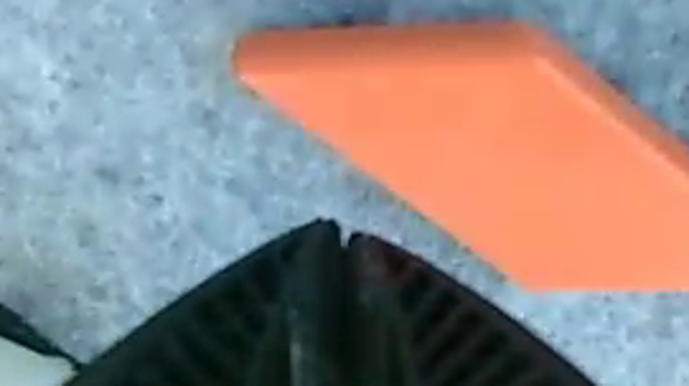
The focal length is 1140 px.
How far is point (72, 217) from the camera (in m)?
0.15
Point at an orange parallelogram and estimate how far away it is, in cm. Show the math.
Location: (474, 118)
Endpoints: (466, 245), (591, 72)
Size in pixels = √((591 - 466)² + (245 - 72)²) = 213 px
Actual size ≈ 2.6 cm
Depth = focal length × actual size / size in pixels = 1140 × 2.6 / 213 = 13.9 cm
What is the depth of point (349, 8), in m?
0.13
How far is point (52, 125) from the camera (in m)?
0.14
